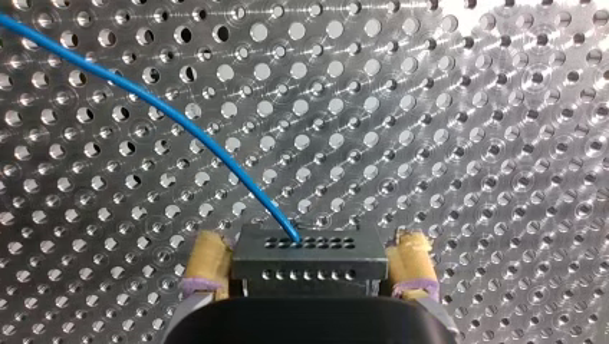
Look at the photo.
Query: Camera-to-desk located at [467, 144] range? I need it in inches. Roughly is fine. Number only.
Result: 10
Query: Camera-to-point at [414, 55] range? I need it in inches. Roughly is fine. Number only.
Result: 9
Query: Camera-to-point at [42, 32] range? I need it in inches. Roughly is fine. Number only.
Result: 9
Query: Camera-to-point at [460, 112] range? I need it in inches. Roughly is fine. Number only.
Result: 10
